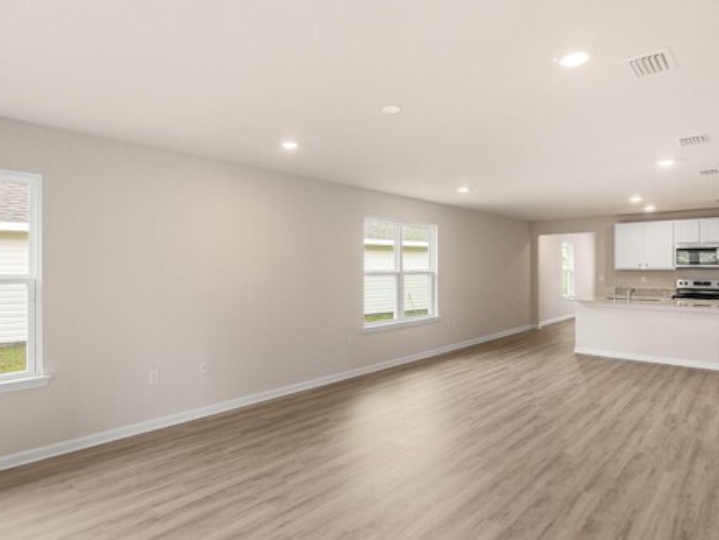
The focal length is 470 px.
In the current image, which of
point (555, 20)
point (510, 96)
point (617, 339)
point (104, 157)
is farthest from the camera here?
point (617, 339)

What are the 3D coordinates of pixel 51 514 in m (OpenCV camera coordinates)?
(-1.81, 1.44, 2.74)

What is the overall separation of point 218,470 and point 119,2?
9.54 ft

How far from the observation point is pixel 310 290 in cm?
563

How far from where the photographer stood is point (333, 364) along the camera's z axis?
593 centimetres

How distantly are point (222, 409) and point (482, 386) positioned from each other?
3.03m

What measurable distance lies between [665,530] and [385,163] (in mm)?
3681

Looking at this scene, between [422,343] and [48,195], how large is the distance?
5.36 meters

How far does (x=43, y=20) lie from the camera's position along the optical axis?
6.86ft

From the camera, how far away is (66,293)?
3669mm

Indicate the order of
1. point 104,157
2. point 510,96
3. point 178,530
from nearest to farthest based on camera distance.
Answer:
point 178,530 < point 510,96 < point 104,157

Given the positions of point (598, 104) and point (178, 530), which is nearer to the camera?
point (178, 530)

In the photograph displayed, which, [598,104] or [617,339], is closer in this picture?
[598,104]

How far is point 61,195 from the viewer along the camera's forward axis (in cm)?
365

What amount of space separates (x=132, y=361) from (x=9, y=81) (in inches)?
91.5

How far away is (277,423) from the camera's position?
4.34 m

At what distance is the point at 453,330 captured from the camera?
8.10m

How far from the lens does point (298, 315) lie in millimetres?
5490

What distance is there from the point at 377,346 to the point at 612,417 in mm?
2968

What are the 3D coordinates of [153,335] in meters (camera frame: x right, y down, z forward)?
(-1.86, 0.58, 4.22)

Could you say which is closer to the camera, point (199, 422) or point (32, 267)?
point (32, 267)

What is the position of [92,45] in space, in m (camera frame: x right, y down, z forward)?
(-1.34, -1.12, 2.33)

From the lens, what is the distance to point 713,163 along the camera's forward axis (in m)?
5.00
